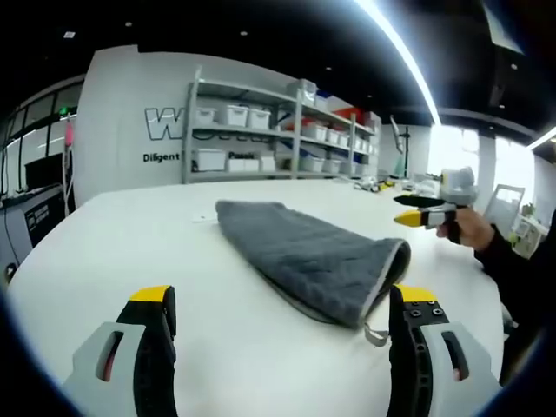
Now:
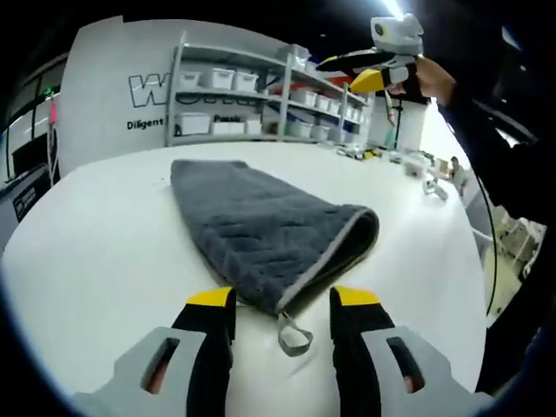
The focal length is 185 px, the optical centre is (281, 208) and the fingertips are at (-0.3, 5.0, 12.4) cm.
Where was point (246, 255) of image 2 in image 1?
[325, 285]
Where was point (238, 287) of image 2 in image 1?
[324, 309]
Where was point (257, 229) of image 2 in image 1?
[327, 265]
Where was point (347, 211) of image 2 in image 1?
[389, 244]
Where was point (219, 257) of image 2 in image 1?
[301, 288]
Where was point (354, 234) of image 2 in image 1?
[395, 261]
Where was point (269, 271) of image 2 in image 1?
[345, 295]
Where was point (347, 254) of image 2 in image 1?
[391, 277]
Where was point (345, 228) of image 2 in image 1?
[390, 257]
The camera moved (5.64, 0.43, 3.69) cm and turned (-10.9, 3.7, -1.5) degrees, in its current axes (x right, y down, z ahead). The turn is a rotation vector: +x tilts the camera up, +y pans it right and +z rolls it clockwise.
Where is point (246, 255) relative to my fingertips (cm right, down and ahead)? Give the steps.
In image 1: (325, 285)
Lens distortion: small
Corrected for the turn = (325, 285) rotated by (10.9, -3.7, 1.5) degrees = (309, 246)
Shift in x = 309 − 246 = 63 px
Pixels from centre = 309 − 281 = 28 px
Depth = (focal length × move right − pixels from centre × move ahead) / shift = (185 × 5.64 − 28 × 3.69) / 63 = (1043.4 − 103.32) / 63 = 940.08 / 63 = 14.9 cm
Right of the camera = (x − centre x) × depth / focal length = (246 − 281) × 14.9 / 185 = -2.8 cm
Down from the camera = (y − centre y) × depth / focal length = (255 − 208) × 14.9 / 185 = 3.8 cm
From the fingertips = (right, down, depth) − fingertips = (-2.8, 3.8, 14.9) − (-0.3, 5.0, 12.4) = (-2.5, -1.2, 2.5) cm
Would closing now pinch that exact spot? no
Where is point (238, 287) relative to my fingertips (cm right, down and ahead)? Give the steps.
In image 1: (324, 309)
Lens distortion: too large to triangulate
Estimated depth ≈ 13.1 cm
Right of the camera ≈ -3.3 cm
Down from the camera ≈ 6.1 cm
From the fingertips = (right, down, depth) − fingertips = (-3.3, 6.1, 13.1) − (-0.3, 5.0, 12.4) = (-3.0, 1.1, 0.7) cm
Would closing now pinch that exact spot? maybe
